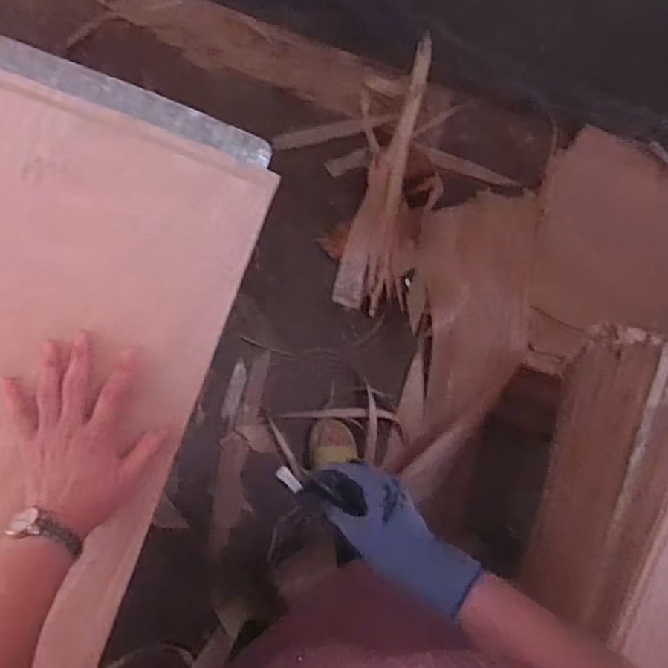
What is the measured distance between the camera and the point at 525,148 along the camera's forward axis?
1.304 m

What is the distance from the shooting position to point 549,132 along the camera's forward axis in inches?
49.89

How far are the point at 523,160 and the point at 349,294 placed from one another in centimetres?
51.8

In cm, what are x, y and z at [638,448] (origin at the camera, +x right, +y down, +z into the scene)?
(39.7, 14.9, 73.3)

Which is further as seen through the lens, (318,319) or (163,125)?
(318,319)

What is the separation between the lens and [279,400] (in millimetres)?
1271

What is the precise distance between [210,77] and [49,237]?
947 millimetres

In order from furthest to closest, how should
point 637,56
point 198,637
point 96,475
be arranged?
point 198,637 > point 637,56 > point 96,475

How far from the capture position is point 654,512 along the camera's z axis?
2.331ft

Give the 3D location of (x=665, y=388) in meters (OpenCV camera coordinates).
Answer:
(0.436, 0.072, 0.740)

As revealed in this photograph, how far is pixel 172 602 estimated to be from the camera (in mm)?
1262

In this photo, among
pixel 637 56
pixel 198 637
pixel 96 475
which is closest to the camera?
pixel 96 475

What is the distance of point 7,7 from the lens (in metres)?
1.266

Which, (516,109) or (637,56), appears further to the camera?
(516,109)

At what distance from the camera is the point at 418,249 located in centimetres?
129.9

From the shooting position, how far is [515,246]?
1253 millimetres

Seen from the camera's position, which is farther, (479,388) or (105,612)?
(479,388)

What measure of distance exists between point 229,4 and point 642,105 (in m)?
0.975

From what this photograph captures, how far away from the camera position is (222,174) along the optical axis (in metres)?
0.554

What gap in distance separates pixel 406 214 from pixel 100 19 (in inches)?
31.69

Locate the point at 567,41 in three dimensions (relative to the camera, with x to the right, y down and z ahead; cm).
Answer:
(48.0, -60.2, 115.5)

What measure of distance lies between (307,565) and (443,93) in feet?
3.599

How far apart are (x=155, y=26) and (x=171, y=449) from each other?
1.137m
